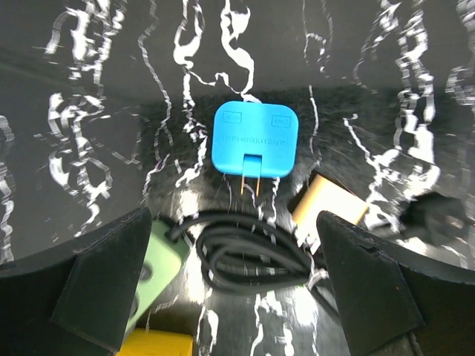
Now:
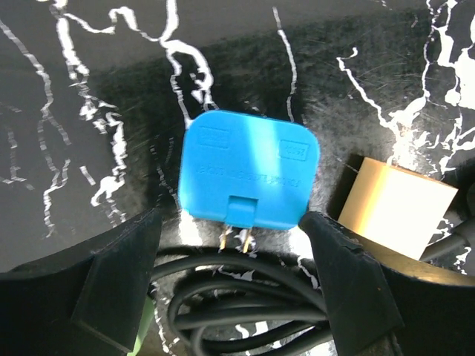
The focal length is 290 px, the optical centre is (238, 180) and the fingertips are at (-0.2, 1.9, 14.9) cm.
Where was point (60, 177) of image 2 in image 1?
[160, 164]
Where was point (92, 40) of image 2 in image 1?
[201, 88]
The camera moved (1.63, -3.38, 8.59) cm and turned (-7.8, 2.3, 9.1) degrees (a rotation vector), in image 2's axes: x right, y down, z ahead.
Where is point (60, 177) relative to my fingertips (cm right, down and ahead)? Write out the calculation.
Same point in image 1: (160, 164)
Lens distortion: small
Without the rotation = (160, 164) rotated by (7.8, -2.3, -9.1) degrees = (141, 138)
Shift in x = 141 - 60 = 81 px
Pixels from centre = 141 - 238 = -97 px
Depth = (focal length * move right - pixels from centre * move ahead) / shift = (290 * 1.63 - (-97) * 8.59) / 81 = (472.7 - (-833.23)) / 81 = 1305.93 / 81 = 16.1 cm
Right of the camera ~ -10.0 cm
Down from the camera ~ -0.2 cm
From the fingertips = (right, down, depth) - fingertips = (-10.0, -0.2, 16.1) - (-0.2, 1.9, 14.9) = (-9.8, -2.1, 1.2) cm
Between the fingers? no
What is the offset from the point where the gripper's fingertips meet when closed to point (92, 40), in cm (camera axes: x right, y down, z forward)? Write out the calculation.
Same point in image 1: (201, 88)
Lens distortion: small
Without the rotation = (201, 88) rotated by (7.8, -2.3, -9.1) degrees = (169, 50)
Shift in x = 169 - 92 = 77 px
Pixels from centre = 169 - 238 = -69 px
Depth = (focal length * move right - pixels from centre * move ahead) / shift = (290 * 1.63 - (-69) * 8.59) / 77 = (472.7 - (-592.71)) / 77 = 1065.41 / 77 = 13.8 cm
Right of the camera = (x - centre x) * depth / focal length = (92 - 238) * 13.8 / 290 = -6.9 cm
Down from the camera = (y - centre y) * depth / focal length = (40 - 180) * 13.8 / 290 = -6.7 cm
From the fingertips = (right, down, depth) - fingertips = (-6.9, -6.7, 13.8) - (-0.2, 1.9, 14.9) = (-6.7, -8.6, -1.1) cm
Between the fingers? no
